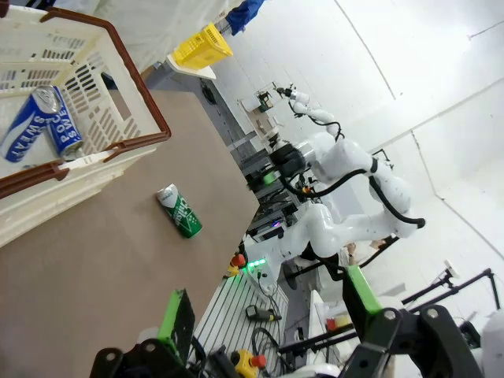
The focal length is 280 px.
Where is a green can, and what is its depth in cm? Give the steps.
Position in the image: (176, 205)
Edge pixels: (164, 188), (195, 234)
Span in pixels = √((195 − 164)² + (234 − 188)²) = 55 px
True span ≈ 13.5 cm
Distance from the camera = focal length × true span / span in pixels = 280 × 13.5 / 55 = 68.7 cm
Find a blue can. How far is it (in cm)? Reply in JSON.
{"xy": [42, 104], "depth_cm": 29.0}
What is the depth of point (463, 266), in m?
2.491
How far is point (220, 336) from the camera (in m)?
0.802
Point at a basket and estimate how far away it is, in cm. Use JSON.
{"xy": [205, 47], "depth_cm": 112.4}
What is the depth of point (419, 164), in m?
3.993
